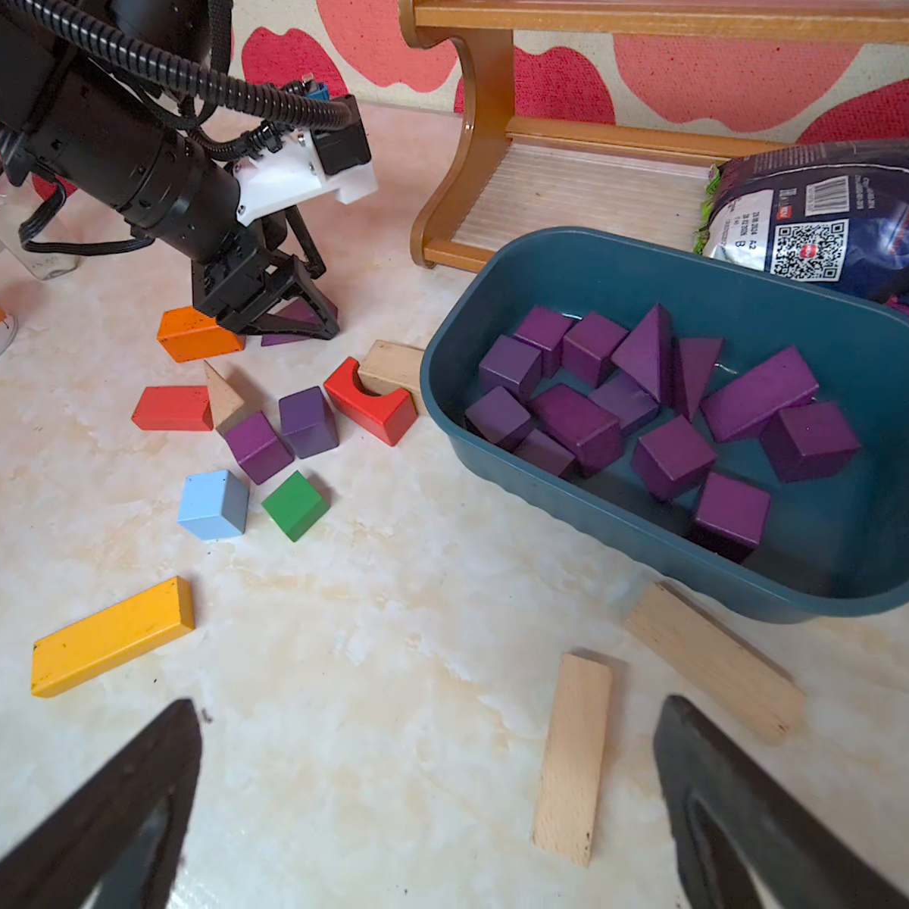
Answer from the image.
The photo shows the orange block at x=194, y=333, relative to the red arch at x=369, y=401, on the left.
compared to the red arch at x=369, y=401, the red block at x=170, y=409 is more to the left in this shot.
Pushing the yellow plank at x=112, y=636 to the wooden rack at x=479, y=159 moves it, in depth from the camera, farther
For the wooden rack at x=479, y=159 to get to the red block at x=170, y=409, it must be dragged across the image to the left.
The answer for where the orange block at x=194, y=333 is vertically in the image relative to the yellow plank at x=112, y=636 is up.
In this photo, the way the yellow plank at x=112, y=636 must go, left or right, to reach the wooden rack at x=479, y=159 is right.
the on-screen vertical direction for getting the wooden rack at x=479, y=159 to the red block at x=170, y=409 is down
Looking at the image, the wooden rack at x=479, y=159 is positioned relative to the red arch at x=369, y=401 in this vertical direction: up.
